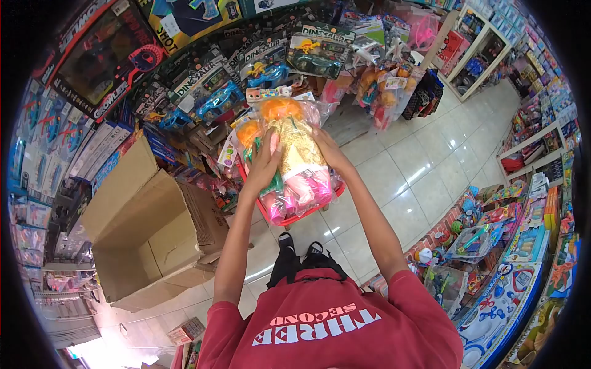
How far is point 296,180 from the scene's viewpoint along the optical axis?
405 mm

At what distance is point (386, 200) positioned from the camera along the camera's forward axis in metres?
1.409

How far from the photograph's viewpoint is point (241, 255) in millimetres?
369

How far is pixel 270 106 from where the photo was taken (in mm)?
465

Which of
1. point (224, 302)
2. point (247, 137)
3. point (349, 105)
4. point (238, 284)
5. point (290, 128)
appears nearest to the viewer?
point (224, 302)

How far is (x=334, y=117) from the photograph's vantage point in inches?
61.16

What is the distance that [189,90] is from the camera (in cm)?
42.1

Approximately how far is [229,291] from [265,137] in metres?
0.359

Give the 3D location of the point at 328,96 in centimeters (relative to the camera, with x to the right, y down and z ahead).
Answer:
(18.4, -56.6, 103.5)

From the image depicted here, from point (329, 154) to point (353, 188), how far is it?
0.096 metres

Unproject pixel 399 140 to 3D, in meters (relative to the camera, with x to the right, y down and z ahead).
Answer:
(0.902, -0.443, 1.471)

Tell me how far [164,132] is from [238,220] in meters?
0.599

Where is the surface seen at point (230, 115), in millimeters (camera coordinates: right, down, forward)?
(-435, -480, 1105)

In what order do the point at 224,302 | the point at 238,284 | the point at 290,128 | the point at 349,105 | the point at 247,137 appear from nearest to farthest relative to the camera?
1. the point at 224,302
2. the point at 238,284
3. the point at 290,128
4. the point at 247,137
5. the point at 349,105

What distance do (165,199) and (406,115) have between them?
1.754 metres

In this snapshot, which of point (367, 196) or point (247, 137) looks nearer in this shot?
point (367, 196)

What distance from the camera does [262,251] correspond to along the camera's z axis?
1453mm

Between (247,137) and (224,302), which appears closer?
(224,302)

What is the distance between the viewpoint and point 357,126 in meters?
1.498

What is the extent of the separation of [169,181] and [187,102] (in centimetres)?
25.7

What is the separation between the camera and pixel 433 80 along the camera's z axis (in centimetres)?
101.4

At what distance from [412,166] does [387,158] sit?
0.266 metres

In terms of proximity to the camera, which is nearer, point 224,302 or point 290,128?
point 224,302
